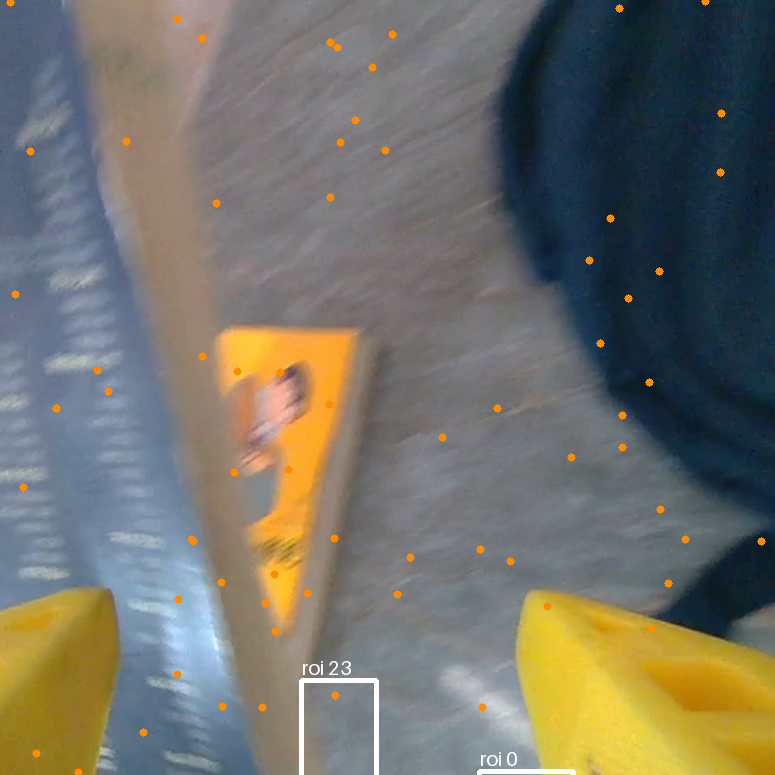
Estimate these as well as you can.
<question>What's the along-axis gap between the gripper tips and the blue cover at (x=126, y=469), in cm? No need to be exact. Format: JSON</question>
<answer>{"value_cm": 2}</answer>
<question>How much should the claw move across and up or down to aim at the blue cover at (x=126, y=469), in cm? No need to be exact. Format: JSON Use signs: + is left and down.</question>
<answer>{"left_cm": 3, "down_cm": -1}</answer>
